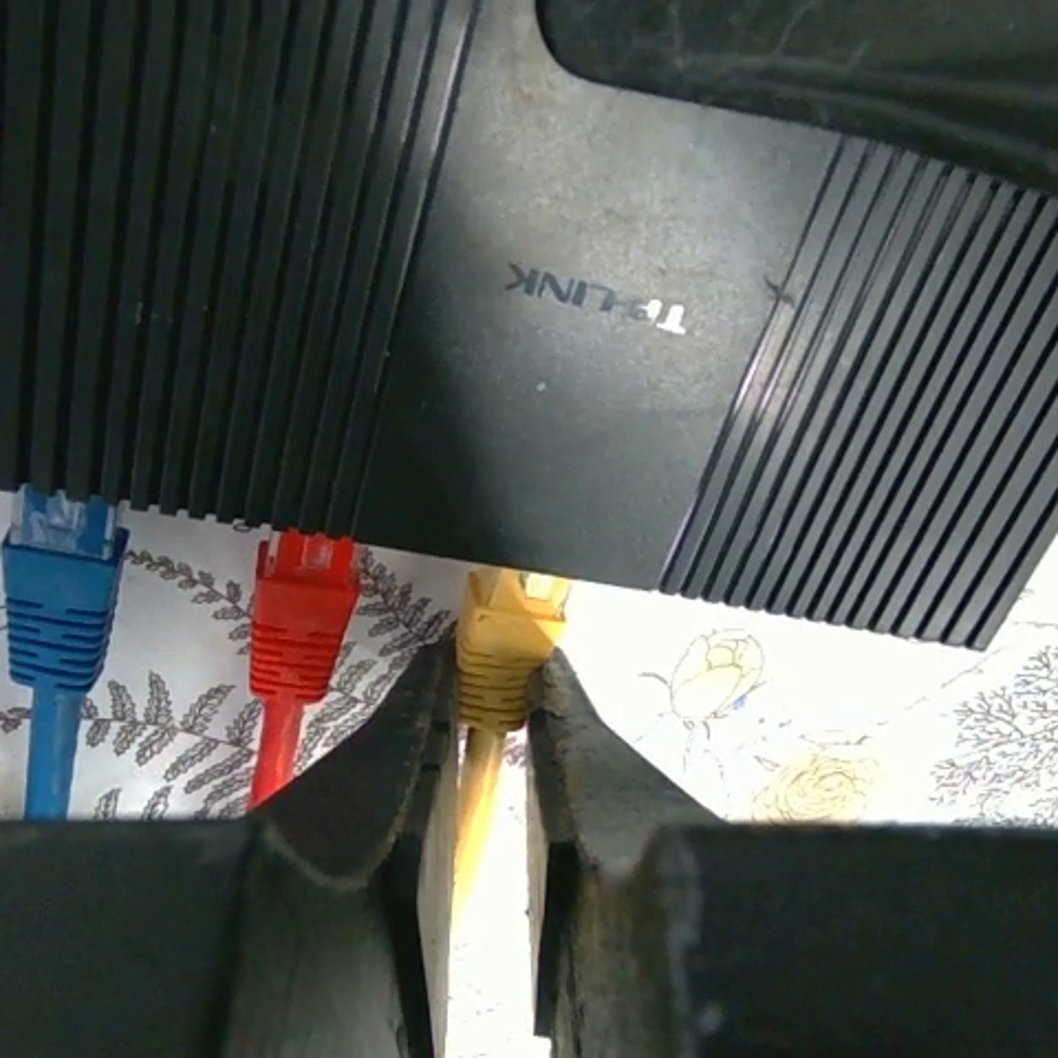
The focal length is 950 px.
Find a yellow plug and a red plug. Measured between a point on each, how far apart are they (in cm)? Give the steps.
Yellow plug: pixel (508, 611), depth ≈ 12.9 cm
Red plug: pixel (300, 607), depth ≈ 13.2 cm
Gap across the image ≈ 2.9 cm
Depth gap = 13.2 − 12.9 = 0.3 cm
Distance = √(gap across the image² + depth gap²) = √(2.9² + 0.3²) = 2.9 cm
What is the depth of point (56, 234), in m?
0.093
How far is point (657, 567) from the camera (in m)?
0.116
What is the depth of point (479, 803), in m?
0.140
